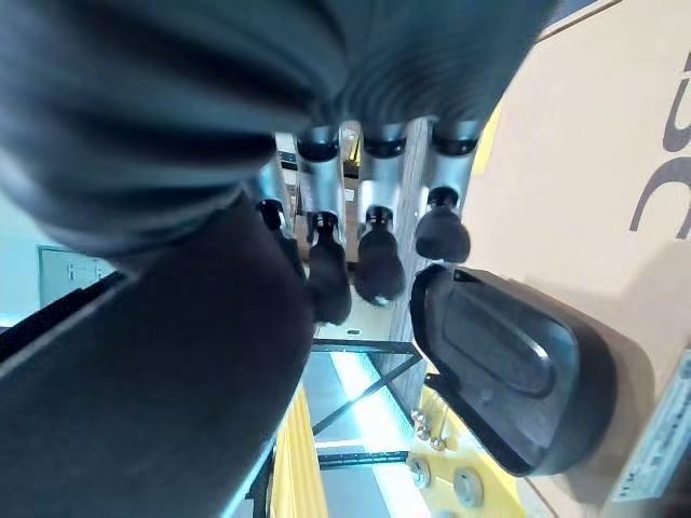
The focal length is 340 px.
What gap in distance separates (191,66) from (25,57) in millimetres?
54

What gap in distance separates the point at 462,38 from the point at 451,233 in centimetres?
6.7

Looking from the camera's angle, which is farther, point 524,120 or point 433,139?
point 524,120

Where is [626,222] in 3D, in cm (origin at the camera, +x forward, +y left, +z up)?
(26.5, -23.0, 4.0)

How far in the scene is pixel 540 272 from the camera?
343mm

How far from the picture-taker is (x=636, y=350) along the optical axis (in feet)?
0.828

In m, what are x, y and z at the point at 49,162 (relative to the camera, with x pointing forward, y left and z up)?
(0.086, 0.070, 0.028)

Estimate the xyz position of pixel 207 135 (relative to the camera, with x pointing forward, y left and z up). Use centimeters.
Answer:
(6.7, 2.4, 2.7)

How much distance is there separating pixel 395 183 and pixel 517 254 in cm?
30.8

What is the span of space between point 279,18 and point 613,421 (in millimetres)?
342

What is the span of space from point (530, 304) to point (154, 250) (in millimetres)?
331

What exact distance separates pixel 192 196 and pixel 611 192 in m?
0.335

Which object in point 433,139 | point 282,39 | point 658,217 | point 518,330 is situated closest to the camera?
point 282,39

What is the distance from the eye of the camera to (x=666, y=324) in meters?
0.236

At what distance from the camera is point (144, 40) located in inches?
2.96

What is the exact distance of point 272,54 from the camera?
0.063 metres

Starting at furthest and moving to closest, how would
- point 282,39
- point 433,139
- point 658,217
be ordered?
point 658,217, point 433,139, point 282,39

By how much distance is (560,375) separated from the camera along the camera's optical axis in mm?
285

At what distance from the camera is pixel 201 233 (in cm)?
7.9

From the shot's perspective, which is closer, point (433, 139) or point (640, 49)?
point (433, 139)

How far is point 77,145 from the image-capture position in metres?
0.080

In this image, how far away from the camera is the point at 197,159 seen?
0.221ft
